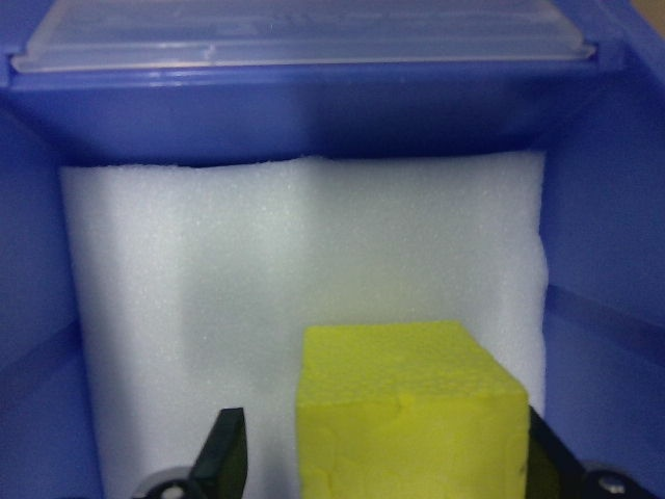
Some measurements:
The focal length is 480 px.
Input: Which is farther from the spot the photo was taken from, the yellow foam block at column 409, row 412 or the point at column 401, row 225? Use a full sentence.
Output: Seen from the camera, of the yellow foam block at column 409, row 412 and the point at column 401, row 225 the further one is the point at column 401, row 225.
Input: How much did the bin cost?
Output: Can't tell from the photo.
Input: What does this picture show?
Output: A yellow block sits between dark gripper fingers above a blue bin lined with a white foam-like sheet.
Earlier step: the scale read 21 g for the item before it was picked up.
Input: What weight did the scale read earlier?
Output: 21 g
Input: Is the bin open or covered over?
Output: It is open.
